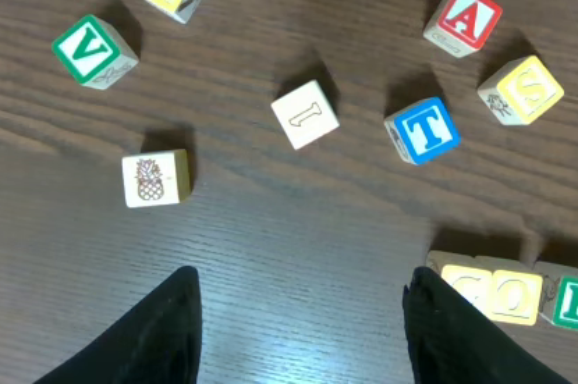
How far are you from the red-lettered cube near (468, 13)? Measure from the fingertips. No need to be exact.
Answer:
roughly 9 inches
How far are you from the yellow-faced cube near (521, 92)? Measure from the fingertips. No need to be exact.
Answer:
roughly 9 inches
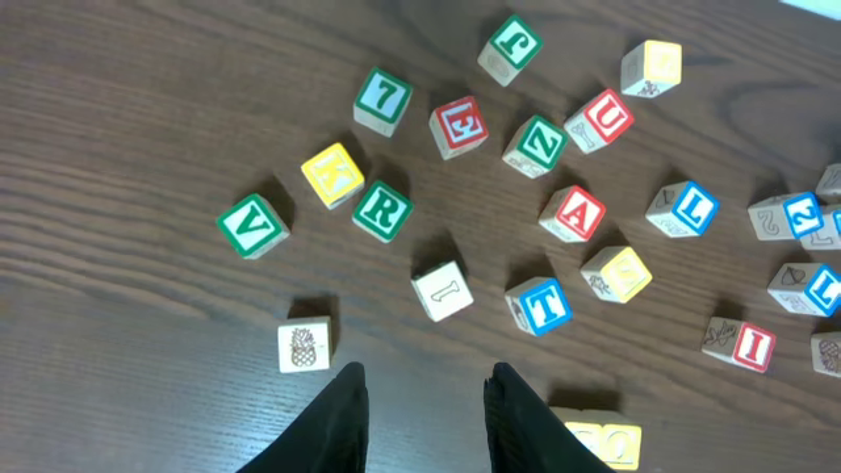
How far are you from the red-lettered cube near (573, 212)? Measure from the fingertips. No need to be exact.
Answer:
roughly 9 inches
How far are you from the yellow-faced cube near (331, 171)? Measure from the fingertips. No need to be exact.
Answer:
roughly 8 inches
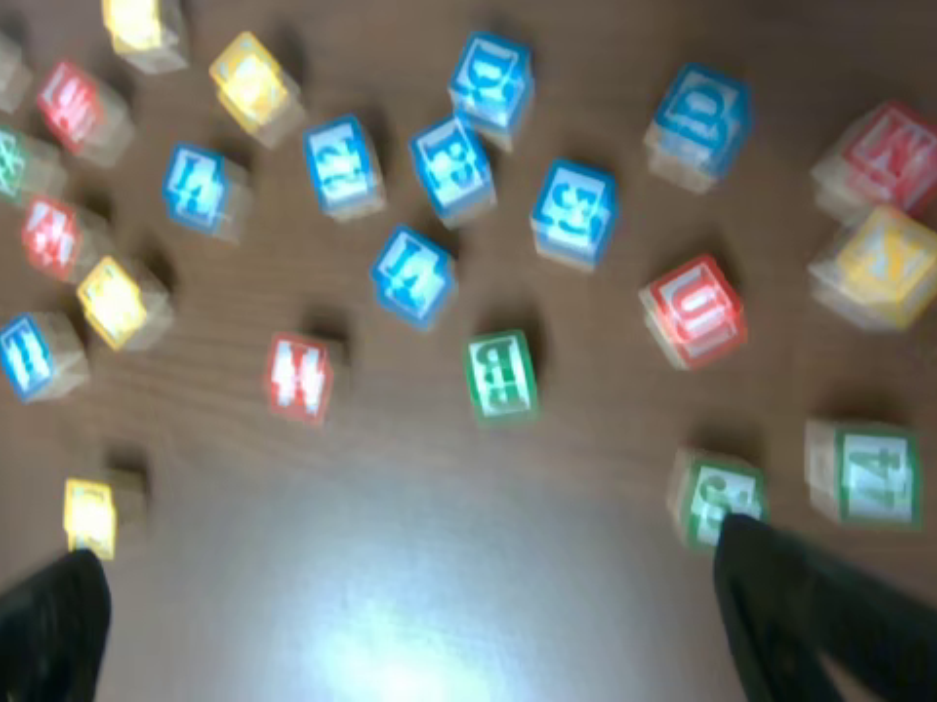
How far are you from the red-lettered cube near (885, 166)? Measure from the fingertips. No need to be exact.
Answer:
roughly 11 inches
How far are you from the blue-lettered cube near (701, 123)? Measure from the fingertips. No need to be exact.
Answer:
roughly 10 inches
